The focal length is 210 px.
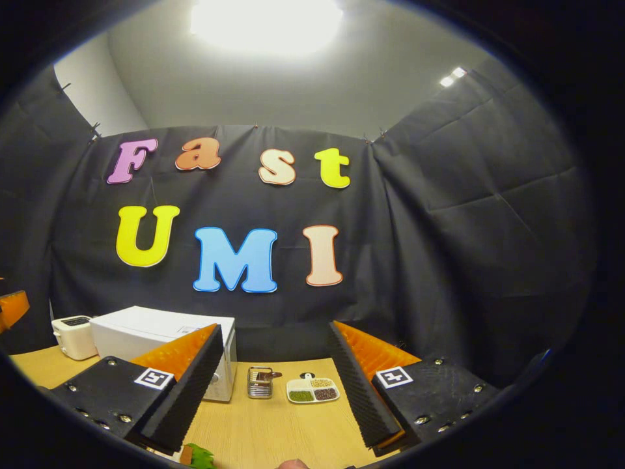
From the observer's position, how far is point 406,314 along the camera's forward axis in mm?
808

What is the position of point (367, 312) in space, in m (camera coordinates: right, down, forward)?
(0.265, 0.398, 0.882)

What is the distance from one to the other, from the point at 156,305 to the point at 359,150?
140.6 centimetres

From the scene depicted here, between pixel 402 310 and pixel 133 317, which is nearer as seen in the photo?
pixel 133 317

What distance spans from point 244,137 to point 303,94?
4.379ft

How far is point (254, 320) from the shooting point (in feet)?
2.54

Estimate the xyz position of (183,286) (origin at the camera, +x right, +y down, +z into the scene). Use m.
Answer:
(-0.524, 0.248, 0.716)

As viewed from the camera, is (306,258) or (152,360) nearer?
(152,360)

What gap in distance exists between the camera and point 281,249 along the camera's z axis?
2.898 feet

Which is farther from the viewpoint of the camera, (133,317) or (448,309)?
(448,309)

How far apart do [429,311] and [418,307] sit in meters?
0.06

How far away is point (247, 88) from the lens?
1600mm

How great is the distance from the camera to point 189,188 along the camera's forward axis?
32.09 inches

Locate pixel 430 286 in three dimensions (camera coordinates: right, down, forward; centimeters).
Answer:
(50.3, 23.7, 75.3)

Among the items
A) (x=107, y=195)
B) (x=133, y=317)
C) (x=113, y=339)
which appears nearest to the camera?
(x=113, y=339)

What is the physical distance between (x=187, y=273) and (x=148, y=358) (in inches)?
31.46

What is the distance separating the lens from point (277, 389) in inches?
19.19

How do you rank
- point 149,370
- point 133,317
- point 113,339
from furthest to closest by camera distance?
1. point 133,317
2. point 113,339
3. point 149,370

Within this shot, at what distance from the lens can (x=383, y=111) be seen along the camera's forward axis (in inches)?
75.46

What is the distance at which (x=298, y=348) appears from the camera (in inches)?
30.78

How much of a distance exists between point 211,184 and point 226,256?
38.7 centimetres

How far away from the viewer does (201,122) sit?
192.9 cm

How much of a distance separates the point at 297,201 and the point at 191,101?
2039 mm
